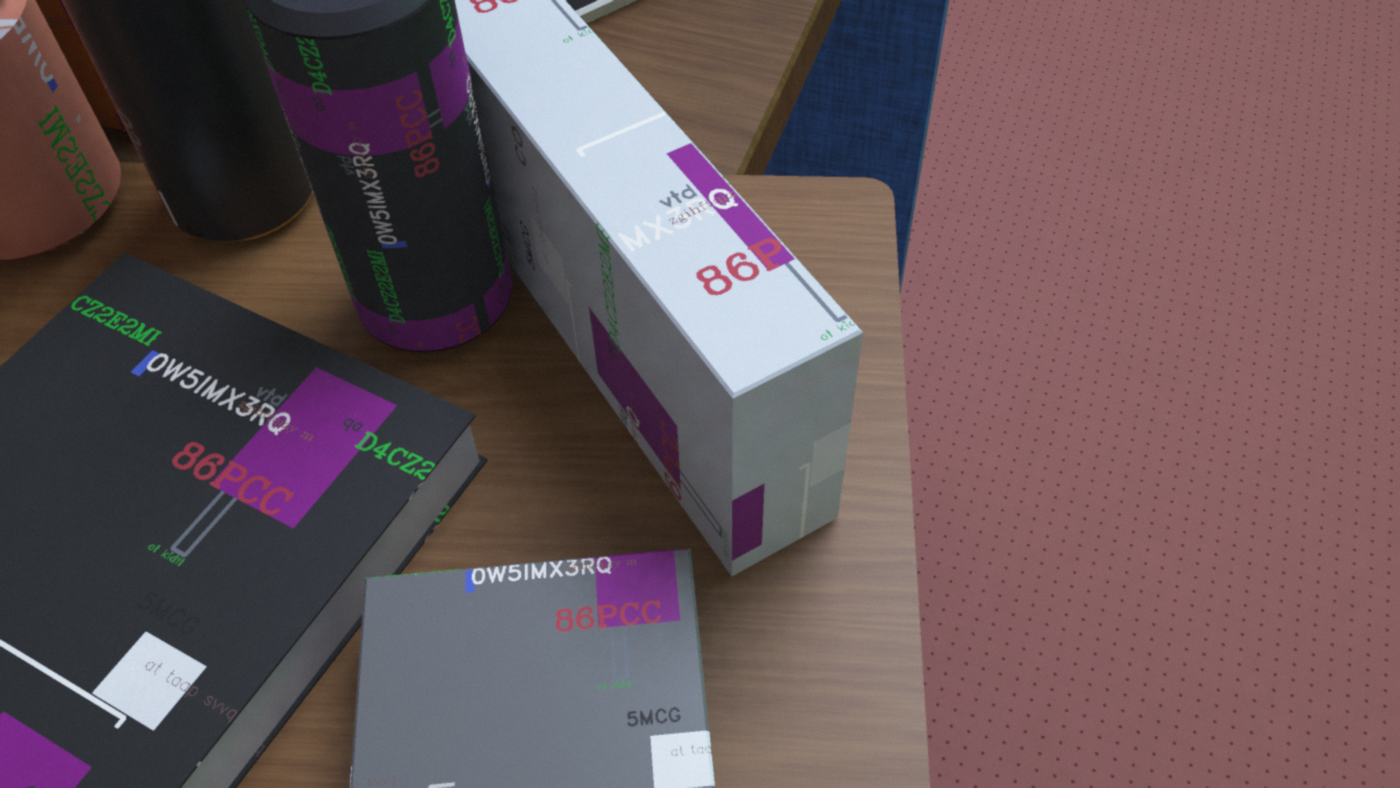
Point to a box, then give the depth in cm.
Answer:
[663,282], 31.9 cm

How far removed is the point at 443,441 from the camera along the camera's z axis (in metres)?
0.369

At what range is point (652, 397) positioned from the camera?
35.8 cm

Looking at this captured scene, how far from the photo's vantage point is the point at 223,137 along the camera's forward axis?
411 mm

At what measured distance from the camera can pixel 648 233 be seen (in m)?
0.329

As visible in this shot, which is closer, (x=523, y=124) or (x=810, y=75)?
(x=523, y=124)

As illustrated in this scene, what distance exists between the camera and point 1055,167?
1.640 meters

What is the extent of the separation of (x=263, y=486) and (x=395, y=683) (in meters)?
0.077

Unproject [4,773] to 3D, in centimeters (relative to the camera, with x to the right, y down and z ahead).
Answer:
(-17.1, 9.4, 31.2)

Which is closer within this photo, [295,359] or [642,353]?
[642,353]

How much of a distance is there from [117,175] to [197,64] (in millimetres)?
95

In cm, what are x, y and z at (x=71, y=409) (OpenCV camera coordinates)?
(-18.8, 0.5, 37.8)

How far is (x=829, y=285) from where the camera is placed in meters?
0.435

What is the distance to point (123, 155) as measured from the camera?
48.2 centimetres

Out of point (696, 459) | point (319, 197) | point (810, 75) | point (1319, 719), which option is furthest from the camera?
point (1319, 719)

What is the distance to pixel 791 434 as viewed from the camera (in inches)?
12.83

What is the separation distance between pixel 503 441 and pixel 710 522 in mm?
77
